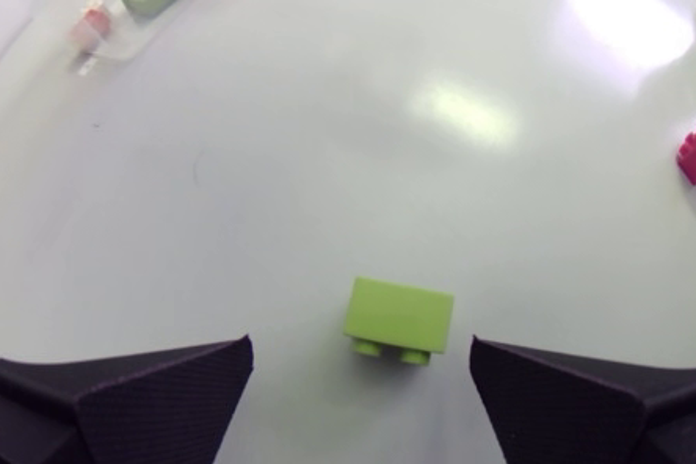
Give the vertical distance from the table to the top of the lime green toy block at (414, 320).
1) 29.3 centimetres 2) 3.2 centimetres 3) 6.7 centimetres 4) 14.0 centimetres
2
